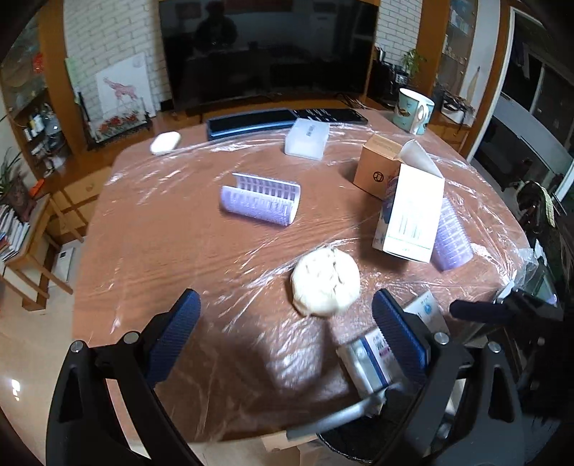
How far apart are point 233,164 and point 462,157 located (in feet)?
1.550

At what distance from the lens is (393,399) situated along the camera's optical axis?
90mm

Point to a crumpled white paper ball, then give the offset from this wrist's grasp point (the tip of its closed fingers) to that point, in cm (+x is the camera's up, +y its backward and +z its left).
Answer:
(326, 282), offset (0.0, -2.6, -3.1)

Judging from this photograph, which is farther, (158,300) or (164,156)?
(164,156)

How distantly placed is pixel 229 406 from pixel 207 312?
7.8 centimetres

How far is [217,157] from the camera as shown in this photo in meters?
0.290

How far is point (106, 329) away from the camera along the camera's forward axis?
140 millimetres

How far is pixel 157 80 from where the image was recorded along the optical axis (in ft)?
3.401

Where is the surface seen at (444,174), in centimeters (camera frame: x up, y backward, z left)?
(10.3, -29.6, -27.5)

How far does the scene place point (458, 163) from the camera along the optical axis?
1.078 feet

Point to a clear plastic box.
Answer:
[306, 138]

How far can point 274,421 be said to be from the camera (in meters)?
0.114

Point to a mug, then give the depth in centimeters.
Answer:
[412, 111], 34.2 centimeters

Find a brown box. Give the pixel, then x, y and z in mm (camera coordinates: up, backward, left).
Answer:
(376, 166), at (76, -223, -103)

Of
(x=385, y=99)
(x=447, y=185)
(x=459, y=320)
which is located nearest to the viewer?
(x=459, y=320)

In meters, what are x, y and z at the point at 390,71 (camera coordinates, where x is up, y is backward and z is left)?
(1.138, -1.092, -0.735)

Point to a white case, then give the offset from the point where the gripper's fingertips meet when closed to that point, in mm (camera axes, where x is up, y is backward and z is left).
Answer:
(165,142), offset (185, -168, 193)

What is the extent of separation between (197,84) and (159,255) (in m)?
1.137

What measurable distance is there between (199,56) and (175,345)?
1245 mm

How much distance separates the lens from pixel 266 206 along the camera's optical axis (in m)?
0.195

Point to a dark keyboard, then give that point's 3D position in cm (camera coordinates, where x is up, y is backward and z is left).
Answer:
(250, 121), at (18.7, -32.8, 5.7)

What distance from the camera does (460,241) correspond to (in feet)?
0.552
